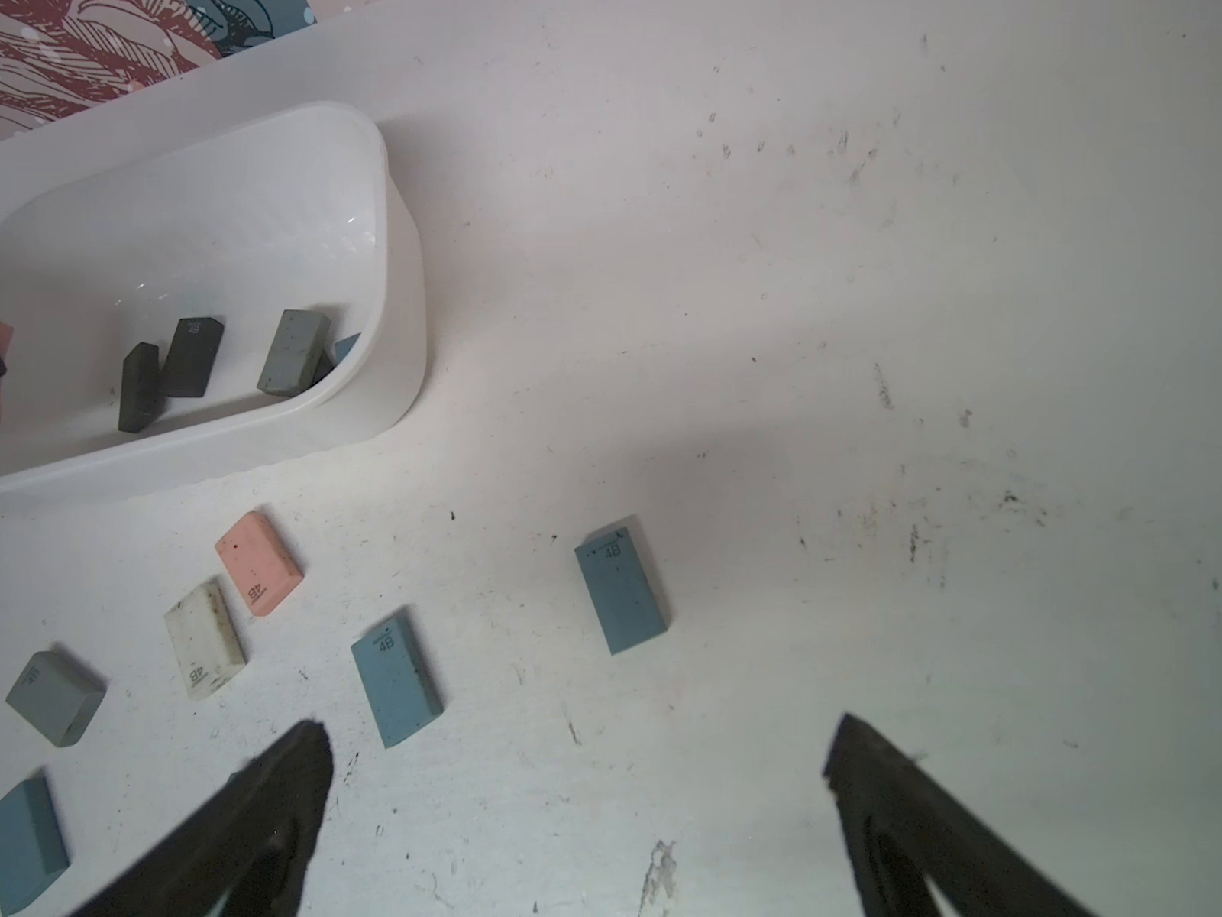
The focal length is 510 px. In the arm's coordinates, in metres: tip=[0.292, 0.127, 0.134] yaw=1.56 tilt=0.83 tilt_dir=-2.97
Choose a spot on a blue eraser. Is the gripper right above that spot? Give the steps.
Blue eraser: pixel (21, 829)
Spot straight below the gripper: (638, 697)
Gap right in the image ≈ -0.284 m
Gap up in the image ≈ -0.059 m
Image right, in the arm's axes = (cos(yaw), sin(yaw)) = (cos(1.56), sin(1.56)) = (0.011, 1.000)
Image up, in the arm's axes = (-sin(yaw), cos(yaw)) = (-1.000, 0.011)
Move = gap right * image right + gap up * image up = -0.284 * (0.011, 1.000) + (-0.059) * (-1.000, 0.011) = (0.056, -0.285) m
New position = tip + move = (0.292, 0.127) + (0.056, -0.285) = (0.348, -0.158) m
Distance to move = sqrt(0.056^2 + (-0.285)^2) = 0.290 m
Lined up (within 0.02 m)? 0.290 >= 0.02, so no
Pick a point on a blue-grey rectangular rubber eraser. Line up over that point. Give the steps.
Blue-grey rectangular rubber eraser: pixel (627, 609)
Spot straight below the gripper: (638, 697)
Gap right in the image ≈ -0.003 m
Gap up in the image ≈ 0.032 m
Image right, in the arm's axes = (cos(yaw), sin(yaw)) = (cos(1.56), sin(1.56)) = (0.011, 1.000)
Image up, in the arm's axes = (-sin(yaw), cos(yaw)) = (-1.000, 0.011)
Move = gap right * image right + gap up * image up = -0.003 * (0.011, 1.000) + 0.032 * (-1.000, 0.011) = (-0.032, -0.003) m
New position = tip + move = (0.292, 0.127) + (-0.032, -0.003) = (0.260, 0.124) m
Distance to move = sqrt((-0.032)^2 + (-0.003)^2) = 0.032 m
Lined up already (within 0.02 m)? 0.032 >= 0.02, so no
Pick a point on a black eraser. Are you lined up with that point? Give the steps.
Black eraser: pixel (199, 332)
Spot straight below the gripper: (638, 697)
Gap right in the image ≈ -0.251 m
Gap up in the image ≈ 0.177 m
Image right, in the arm's axes = (cos(yaw), sin(yaw)) = (cos(1.56), sin(1.56)) = (0.011, 1.000)
Image up, in the arm's axes = (-sin(yaw), cos(yaw)) = (-1.000, 0.011)
Move = gap right * image right + gap up * image up = -0.251 * (0.011, 1.000) + 0.177 * (-1.000, 0.011) = (-0.180, -0.249) m
New position = tip + move = (0.292, 0.127) + (-0.180, -0.249) = (0.112, -0.122) m
Distance to move = sqrt((-0.180)^2 + (-0.249)^2) = 0.307 m
Lined up (within 0.02 m)? 0.307 >= 0.02, so no
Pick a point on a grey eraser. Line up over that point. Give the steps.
Grey eraser: pixel (56, 695)
Spot straight below the gripper: (638, 697)
Gap right in the image ≈ -0.285 m
Gap up in the image ≈ -0.007 m
Image right, in the arm's axes = (cos(yaw), sin(yaw)) = (cos(1.56), sin(1.56)) = (0.011, 1.000)
Image up, in the arm's axes = (-sin(yaw), cos(yaw)) = (-1.000, 0.011)
Move = gap right * image right + gap up * image up = -0.285 * (0.011, 1.000) + (-0.007) * (-1.000, 0.011) = (0.004, -0.285) m
New position = tip + move = (0.292, 0.127) + (0.004, -0.285) = (0.296, -0.158) m
Distance to move = sqrt(0.004^2 + (-0.285)^2) = 0.285 m
Lined up already (within 0.02 m)? 0.285 >= 0.02, so no
